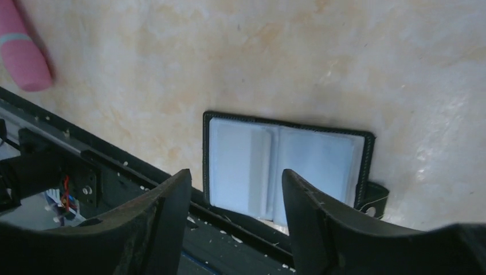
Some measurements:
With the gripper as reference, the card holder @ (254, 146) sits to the right.
